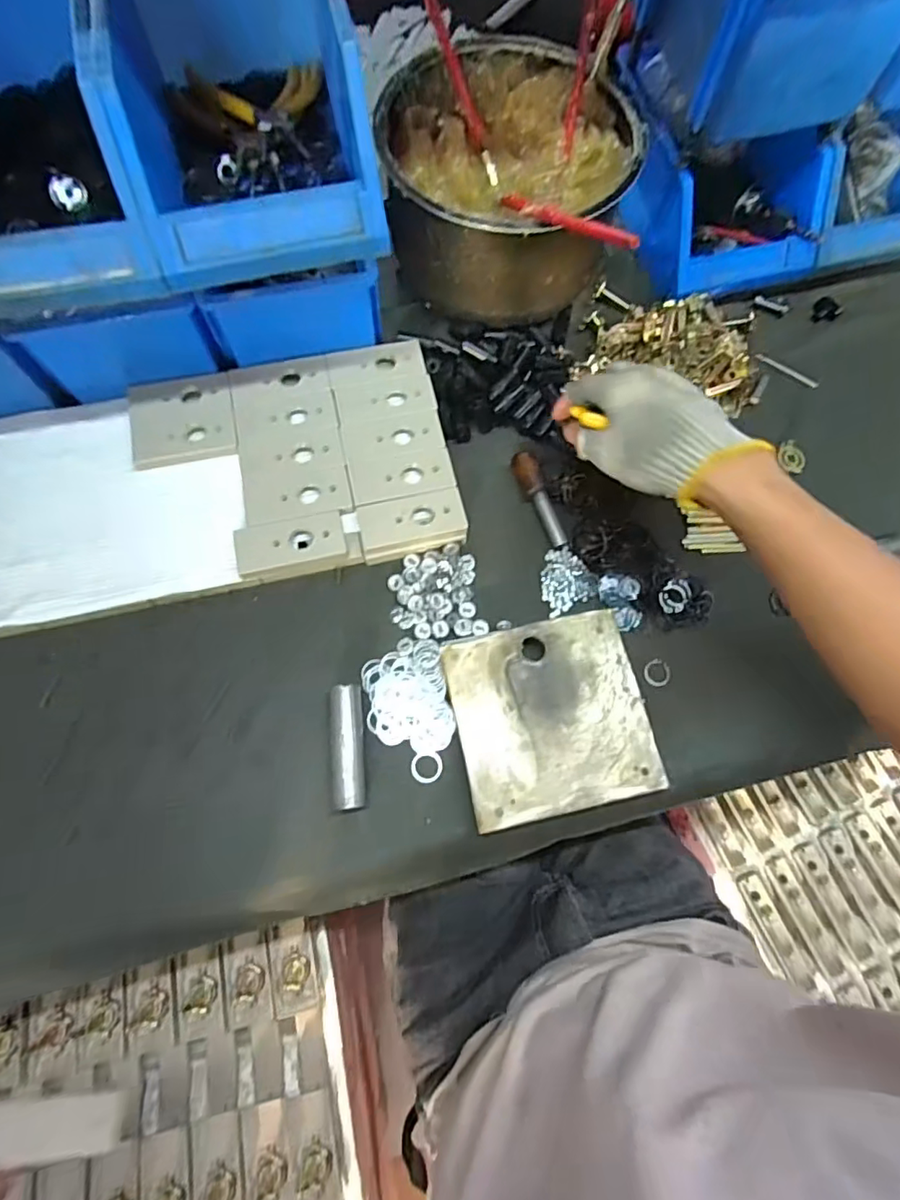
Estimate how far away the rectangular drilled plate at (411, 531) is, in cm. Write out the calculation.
Edge pixels: (360, 539), (466, 514)
Physical size ~ 9.7 cm
Apparent size = sqrt((466 - 360)**2 + (539 - 514)**2) = 109 px
Focal length ~ 560 px
Distance = focal length * physical size / apparent size = 560 * 9.7 / 109 = 49.8 cm
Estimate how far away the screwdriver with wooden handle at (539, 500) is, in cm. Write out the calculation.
Edge pixels: (519, 451), (557, 549)
Physical size ~ 9.7 cm
Apparent size = sqrt((557 - 519)**2 + (549 - 451)**2) = 105 px
Distance = focal length * physical size / apparent size = 560 * 9.7 / 105 = 51.7 cm
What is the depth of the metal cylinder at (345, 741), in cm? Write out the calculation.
Edge pixels: (345, 685), (349, 812)
Physical size ~ 10.0 cm
Apparent size = sqrt((349 - 345)**2 + (812 - 685)**2) = 127 px
Distance = focal length * physical size / apparent size = 560 * 10.0 / 127 = 44.1 cm
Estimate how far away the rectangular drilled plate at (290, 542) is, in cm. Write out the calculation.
Edge pixels: (236, 557), (345, 538)
Physical size ~ 9.7 cm
Apparent size = sqrt((345 - 236)**2 + (557 - 538)**2) = 111 px
Distance = focal length * physical size / apparent size = 560 * 9.7 / 111 = 48.9 cm
